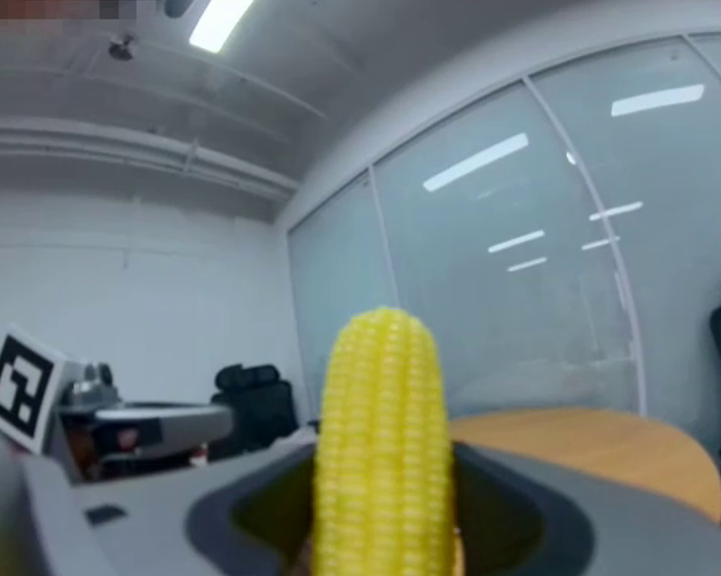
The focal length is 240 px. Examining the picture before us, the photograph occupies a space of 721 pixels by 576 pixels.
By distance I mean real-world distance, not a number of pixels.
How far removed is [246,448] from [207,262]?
153.0 centimetres

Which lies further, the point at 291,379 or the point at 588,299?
the point at 291,379

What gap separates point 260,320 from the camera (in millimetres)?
2049

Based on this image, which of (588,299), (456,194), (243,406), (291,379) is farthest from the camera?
(291,379)

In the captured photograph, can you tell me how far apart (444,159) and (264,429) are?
213.4cm

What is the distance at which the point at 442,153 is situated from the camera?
1.279 metres

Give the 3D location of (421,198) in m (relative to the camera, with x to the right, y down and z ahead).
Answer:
(0.340, -0.521, 1.348)

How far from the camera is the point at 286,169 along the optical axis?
98.42 inches

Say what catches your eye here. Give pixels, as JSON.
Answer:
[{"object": "corn cob", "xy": [379, 504]}]

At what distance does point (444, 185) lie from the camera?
1256 mm

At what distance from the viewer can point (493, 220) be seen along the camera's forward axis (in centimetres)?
105.1

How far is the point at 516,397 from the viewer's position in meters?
0.876

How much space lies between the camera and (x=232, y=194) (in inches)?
92.80

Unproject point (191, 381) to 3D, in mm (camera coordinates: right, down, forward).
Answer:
(-1257, 635, 1512)

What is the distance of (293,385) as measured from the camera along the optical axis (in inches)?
77.59

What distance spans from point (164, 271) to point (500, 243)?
2284mm

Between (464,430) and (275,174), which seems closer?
(464,430)

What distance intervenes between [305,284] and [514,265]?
156.9cm
